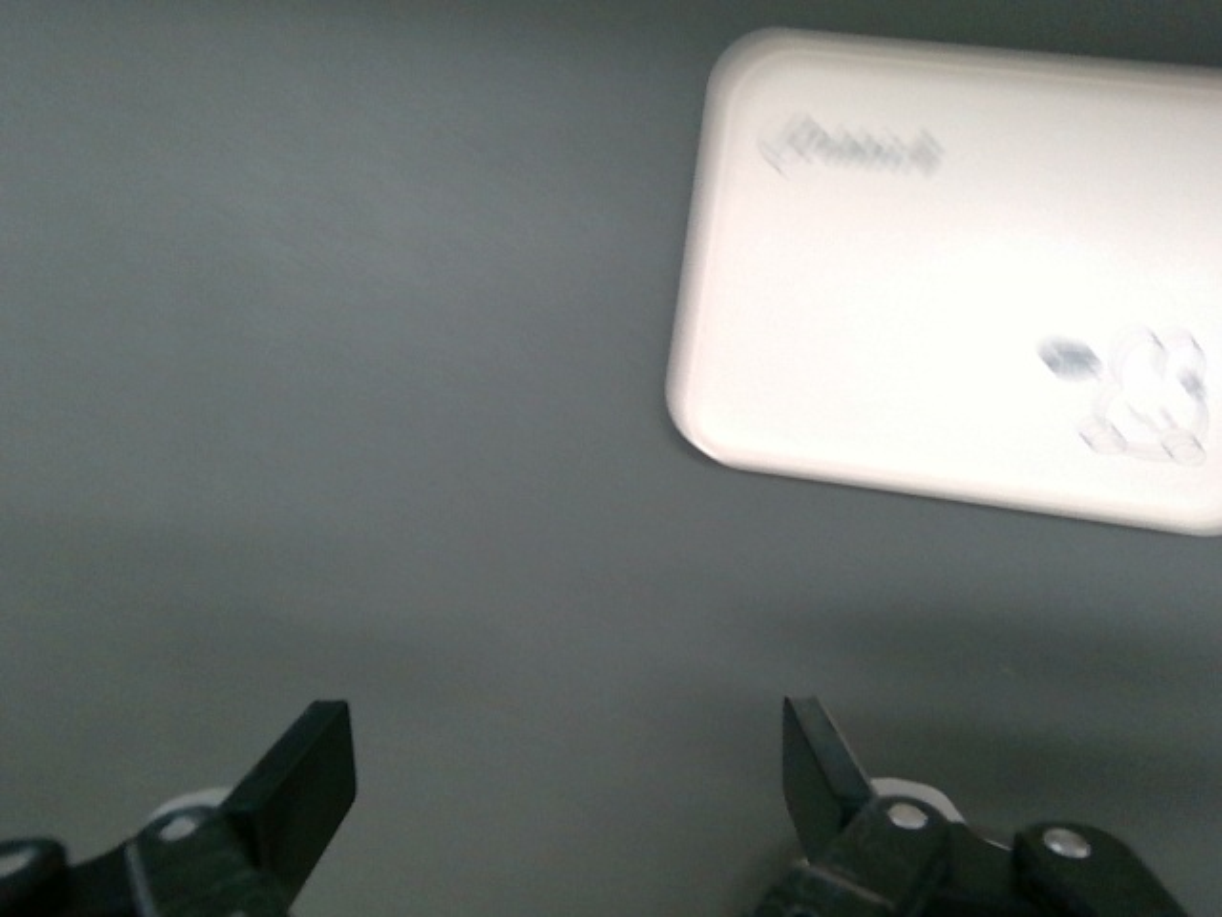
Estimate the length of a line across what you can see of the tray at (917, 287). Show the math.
Real span: about 23.1 cm
Edge pixels: (940, 495), (982, 52)
Apparent span = sqrt((982 - 940)^2 + (495 - 52)^2) = 445 px
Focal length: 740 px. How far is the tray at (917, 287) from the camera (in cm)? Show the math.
Depth = focal length * real span / apparent span = 740 * 23.1 / 445 = 38.4 cm
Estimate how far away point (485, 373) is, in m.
0.419
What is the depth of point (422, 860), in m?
0.446
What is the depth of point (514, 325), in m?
0.416
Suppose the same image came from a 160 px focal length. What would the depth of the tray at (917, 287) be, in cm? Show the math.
Depth = focal length * real span / apparent span = 160 * 23.1 / 445 = 8.3 cm
